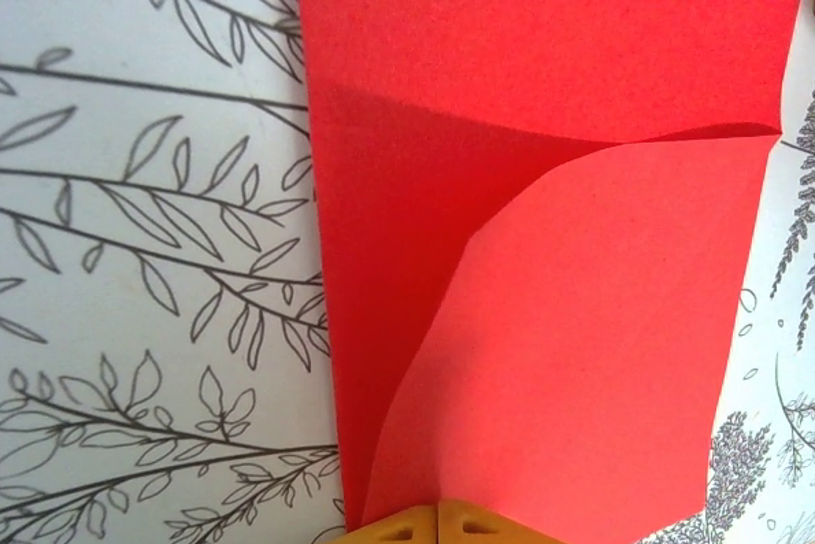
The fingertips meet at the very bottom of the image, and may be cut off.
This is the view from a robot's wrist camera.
How big is the gap between the gripper tips and the red sheet seen at (448,103)? Roughly is fine.
0.07 m

What movement along the gripper's own three axes takes its tips to the red paper seen at (555,403)? Roughly is fine.
0.02 m to the right, 0.02 m up, 0.01 m forward

